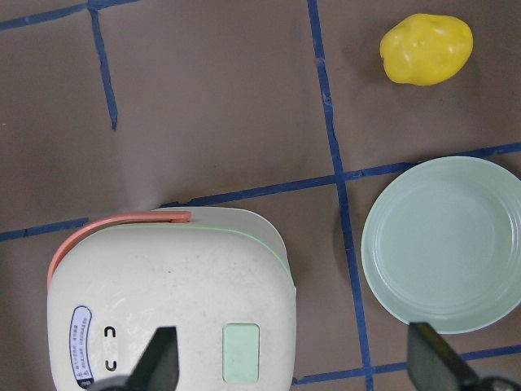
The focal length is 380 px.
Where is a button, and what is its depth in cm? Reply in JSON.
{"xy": [239, 336], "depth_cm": 26.8}
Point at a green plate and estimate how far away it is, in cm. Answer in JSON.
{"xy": [442, 252], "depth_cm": 43.2}
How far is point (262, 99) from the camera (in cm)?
42.9
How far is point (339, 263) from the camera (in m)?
0.446
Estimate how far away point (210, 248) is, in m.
0.271
